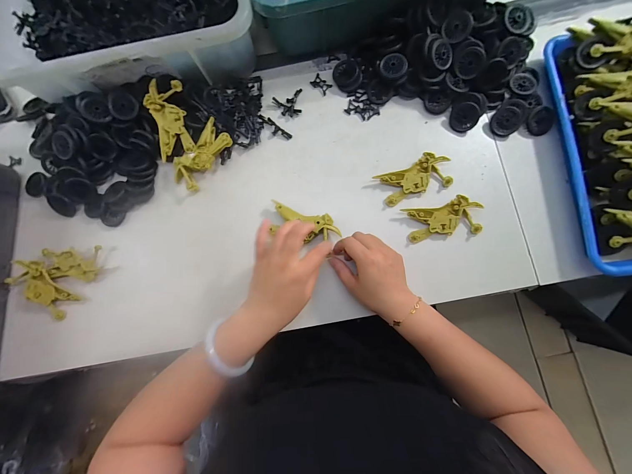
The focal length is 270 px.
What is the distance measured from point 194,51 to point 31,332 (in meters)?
0.455

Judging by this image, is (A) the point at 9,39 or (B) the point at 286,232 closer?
(B) the point at 286,232

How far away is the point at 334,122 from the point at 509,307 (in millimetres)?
1136

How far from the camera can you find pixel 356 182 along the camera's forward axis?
39.2 centimetres

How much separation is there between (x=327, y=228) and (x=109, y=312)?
33.8cm

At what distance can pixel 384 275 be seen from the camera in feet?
1.039

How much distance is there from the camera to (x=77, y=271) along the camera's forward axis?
385 mm

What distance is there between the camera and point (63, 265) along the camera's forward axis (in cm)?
38.4

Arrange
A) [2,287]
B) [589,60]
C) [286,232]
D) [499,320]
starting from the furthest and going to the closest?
[499,320] → [2,287] → [589,60] → [286,232]

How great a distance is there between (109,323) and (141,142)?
0.862 ft

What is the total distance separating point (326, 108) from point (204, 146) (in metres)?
0.189

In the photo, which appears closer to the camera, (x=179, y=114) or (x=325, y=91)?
(x=179, y=114)

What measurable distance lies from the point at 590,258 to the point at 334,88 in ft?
1.365

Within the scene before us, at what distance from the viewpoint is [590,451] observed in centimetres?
106.2

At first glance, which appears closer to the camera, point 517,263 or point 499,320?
point 517,263

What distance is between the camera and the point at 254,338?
0.286 meters

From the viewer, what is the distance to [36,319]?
384 millimetres

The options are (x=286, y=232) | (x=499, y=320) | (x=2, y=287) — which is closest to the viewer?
(x=286, y=232)

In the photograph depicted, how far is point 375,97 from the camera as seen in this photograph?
39.6 centimetres

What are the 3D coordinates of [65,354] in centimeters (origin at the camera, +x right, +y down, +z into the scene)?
(-34.8, 16.3, 36.9)

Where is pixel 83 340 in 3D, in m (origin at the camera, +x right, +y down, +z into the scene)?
(-0.328, 0.146, 0.375)

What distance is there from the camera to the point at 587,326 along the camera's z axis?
36.29 inches

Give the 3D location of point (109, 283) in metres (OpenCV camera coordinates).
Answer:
(-0.304, 0.068, 0.391)
